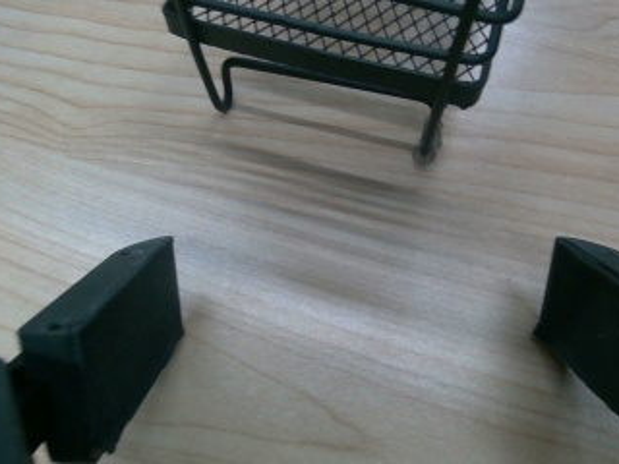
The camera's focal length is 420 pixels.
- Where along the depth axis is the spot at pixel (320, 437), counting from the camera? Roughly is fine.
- The estimated depth of the spot at pixel (320, 437) from the camera is 9 cm.
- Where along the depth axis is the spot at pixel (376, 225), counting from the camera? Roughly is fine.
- The estimated depth of the spot at pixel (376, 225) from the camera is 11 cm.
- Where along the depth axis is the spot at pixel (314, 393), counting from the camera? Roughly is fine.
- The estimated depth of the spot at pixel (314, 393) from the camera is 9 cm.
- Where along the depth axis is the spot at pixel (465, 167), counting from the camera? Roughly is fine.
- The estimated depth of the spot at pixel (465, 167) from the camera is 12 cm.
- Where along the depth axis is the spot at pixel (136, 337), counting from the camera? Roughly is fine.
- The estimated depth of the spot at pixel (136, 337) from the camera is 7 cm.
